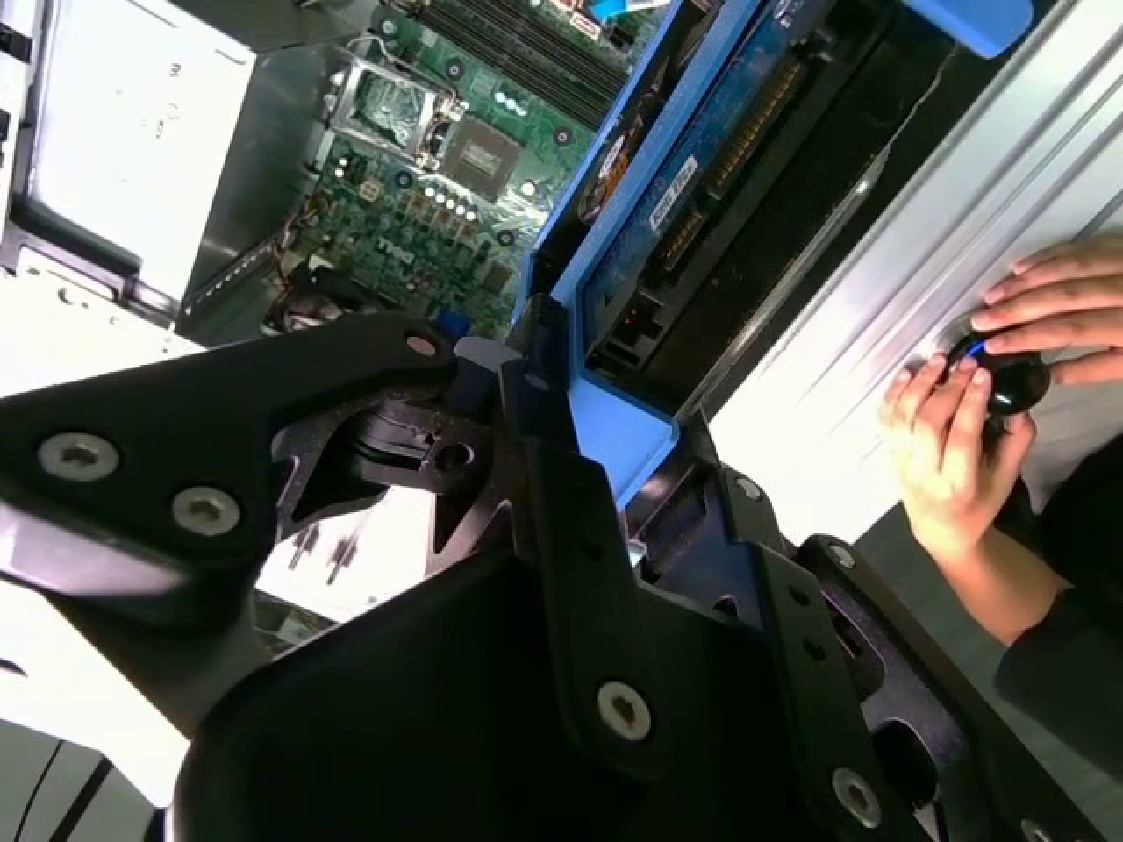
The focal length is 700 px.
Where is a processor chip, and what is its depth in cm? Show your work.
Pixel: (481, 158)
Endpoints: (451, 142), (509, 175)
Apparent size = sqrt((509 - 451)^2 + (175 - 142)^2) = 67 px
Physical size ≈ 4.1 cm
Depth = focal length * physical size / apparent size = 700 * 4.1 / 67 = 42.8 cm
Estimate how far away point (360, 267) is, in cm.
47.9
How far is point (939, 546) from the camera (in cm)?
55.1
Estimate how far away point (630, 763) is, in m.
0.062
